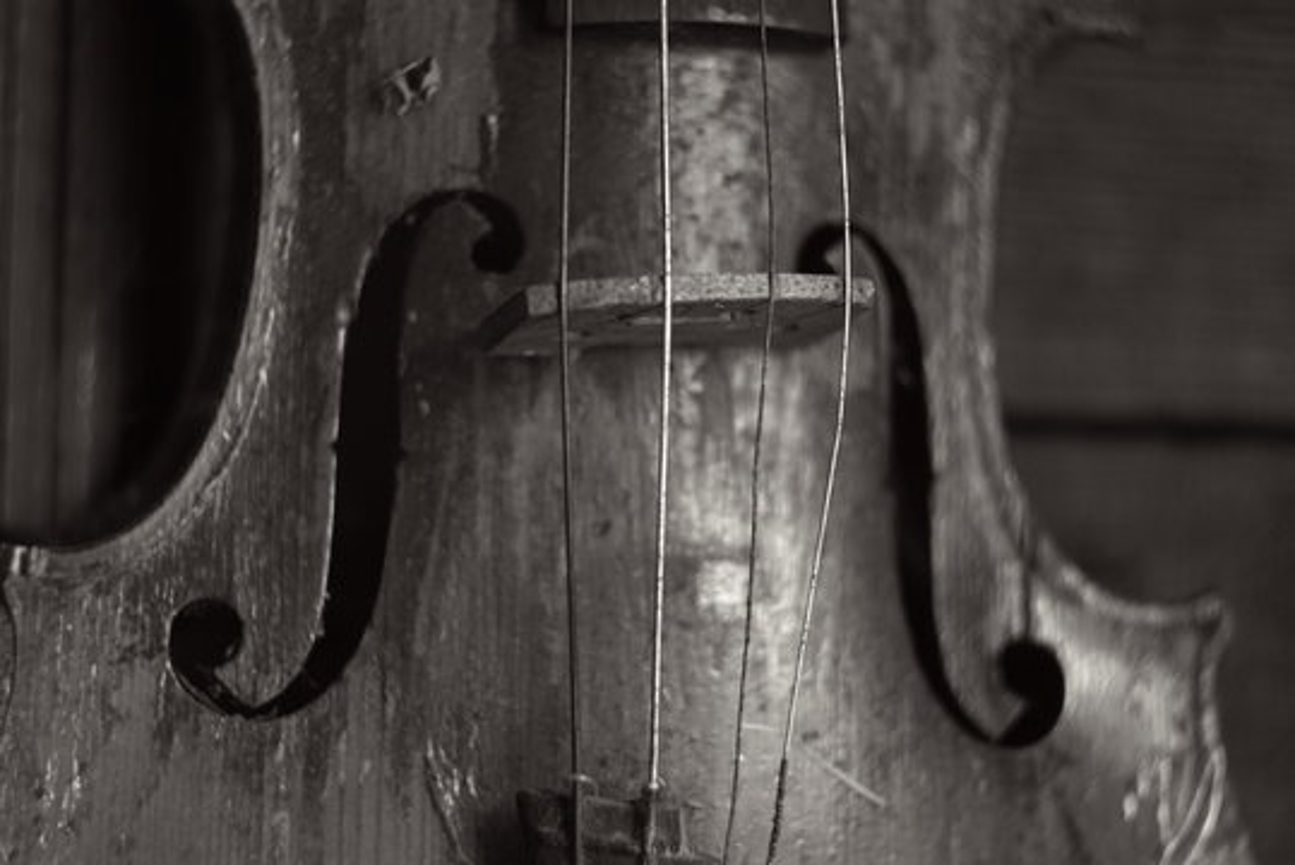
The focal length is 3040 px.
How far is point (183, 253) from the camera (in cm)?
43.4
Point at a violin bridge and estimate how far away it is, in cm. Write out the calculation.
Position in the image: (690, 313)
Opposite edges: (484, 323), (873, 294)
Size in pixels = sqrt((873 - 484)^2 + (323 - 294)^2) = 390 px
Actual size: about 4.6 cm
Distance = focal length * actual size / size in pixels = 3040 * 4.6 / 390 = 35.9 cm
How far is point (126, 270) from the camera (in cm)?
43.4
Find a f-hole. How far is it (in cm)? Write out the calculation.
Position in the image: (356, 476)
Opposite edges: (241, 717), (472, 193)
Size in pixels = sqrt((472 - 241)^2 + (717 - 193)^2) = 573 px
Actual size: about 6.9 cm
Distance = focal length * actual size / size in pixels = 3040 * 6.9 / 573 = 36.6 cm
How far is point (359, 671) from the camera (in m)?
0.356
